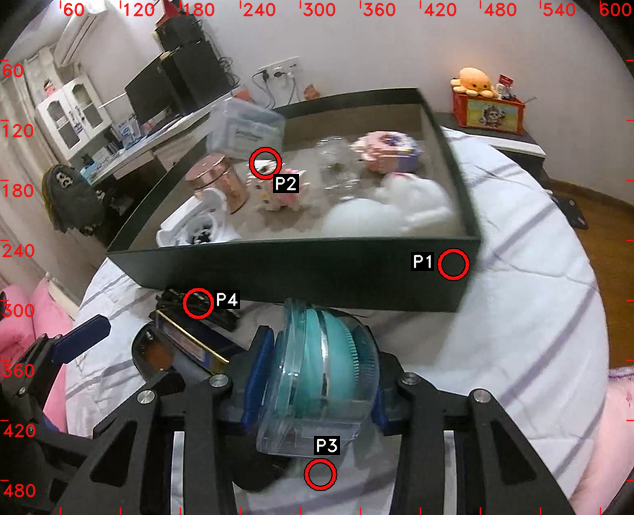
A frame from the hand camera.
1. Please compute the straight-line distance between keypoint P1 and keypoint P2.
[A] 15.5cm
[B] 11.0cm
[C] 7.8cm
A
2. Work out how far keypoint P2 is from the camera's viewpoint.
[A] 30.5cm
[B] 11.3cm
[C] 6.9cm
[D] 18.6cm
D
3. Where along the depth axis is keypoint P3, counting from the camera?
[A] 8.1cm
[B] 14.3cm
A
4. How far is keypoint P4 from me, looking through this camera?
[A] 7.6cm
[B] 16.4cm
B
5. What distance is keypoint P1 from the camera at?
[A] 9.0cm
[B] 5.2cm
A
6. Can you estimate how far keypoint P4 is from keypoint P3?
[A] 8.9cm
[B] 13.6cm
B
